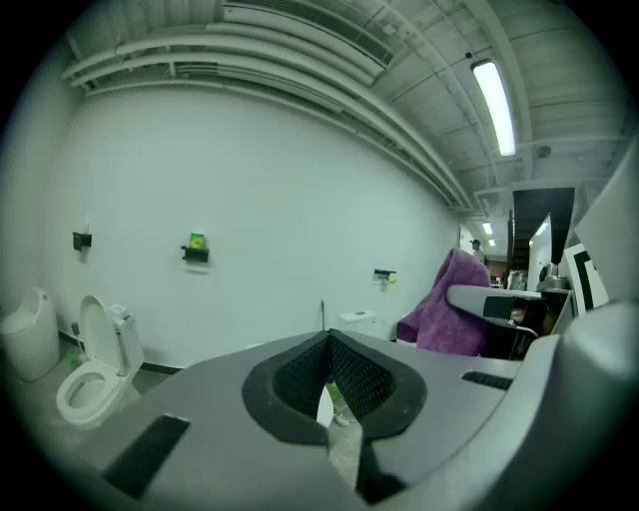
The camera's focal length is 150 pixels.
[request] how much further back is pixel <375, 322> compared to pixel <440, 299>
(A) 91.9 inches (B) 189.8 inches (C) 44.5 inches
[reply] (C) 44.5 inches
[request] I'd like the distance from the camera to pixel <317, 387>.
(A) 3.2 inches (B) 6.5 inches (C) 4.6 inches (D) 2.3 inches
[reply] (A) 3.2 inches
[request] What depth would a depth sensor at the camera report for pixel <355, 374>?
(A) 1.4 inches (B) 2.9 inches
[reply] (B) 2.9 inches
[request] What's the depth of pixel <232, 133> in this frame?
(A) 25.7 inches (B) 36.5 inches
[reply] (B) 36.5 inches
[request] How far away from the viewer does pixel <275, 223> sit?
(A) 45.8 inches (B) 27.3 inches
[reply] (A) 45.8 inches
[request] depth from camera for pixel <327, 266>
(A) 26.5 inches (B) 55.6 inches
[reply] (B) 55.6 inches
